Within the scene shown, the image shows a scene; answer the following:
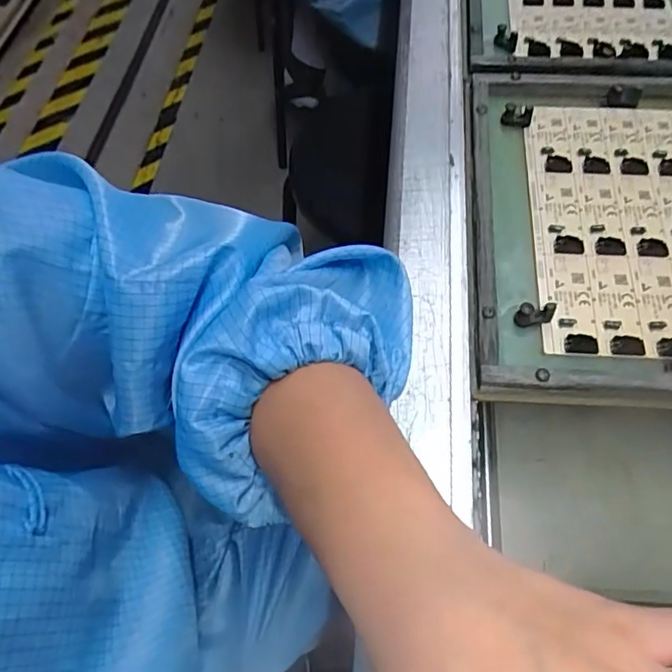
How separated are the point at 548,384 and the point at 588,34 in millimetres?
302

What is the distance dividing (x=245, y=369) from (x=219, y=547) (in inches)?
8.41

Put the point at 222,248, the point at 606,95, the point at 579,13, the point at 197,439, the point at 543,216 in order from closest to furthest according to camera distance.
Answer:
1. the point at 197,439
2. the point at 222,248
3. the point at 543,216
4. the point at 606,95
5. the point at 579,13

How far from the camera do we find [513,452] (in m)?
0.35

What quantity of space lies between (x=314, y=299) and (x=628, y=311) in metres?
0.17

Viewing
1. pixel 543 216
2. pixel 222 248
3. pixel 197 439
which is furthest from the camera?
pixel 543 216

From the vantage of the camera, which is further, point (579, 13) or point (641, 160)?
point (579, 13)

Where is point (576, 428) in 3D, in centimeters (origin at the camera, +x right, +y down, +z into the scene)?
(16.4, 6.3, 35.9)

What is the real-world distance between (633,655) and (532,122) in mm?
313

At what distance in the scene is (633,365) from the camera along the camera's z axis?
267 mm

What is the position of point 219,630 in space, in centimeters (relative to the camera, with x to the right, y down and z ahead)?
(-7.2, 18.7, 36.3)

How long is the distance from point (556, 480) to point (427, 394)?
0.15m

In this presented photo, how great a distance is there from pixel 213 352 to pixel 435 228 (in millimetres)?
146

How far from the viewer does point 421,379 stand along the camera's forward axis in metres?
0.27

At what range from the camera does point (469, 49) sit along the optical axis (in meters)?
0.39

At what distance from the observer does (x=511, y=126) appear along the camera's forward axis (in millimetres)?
358

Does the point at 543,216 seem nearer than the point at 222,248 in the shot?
No

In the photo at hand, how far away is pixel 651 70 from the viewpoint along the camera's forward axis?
367mm

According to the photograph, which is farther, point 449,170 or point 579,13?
point 579,13

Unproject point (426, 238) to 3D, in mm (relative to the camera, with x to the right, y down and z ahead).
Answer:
(52, -56, 308)

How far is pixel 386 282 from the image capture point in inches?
11.17

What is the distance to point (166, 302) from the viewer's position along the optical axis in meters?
0.26

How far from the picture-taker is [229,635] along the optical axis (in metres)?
0.36
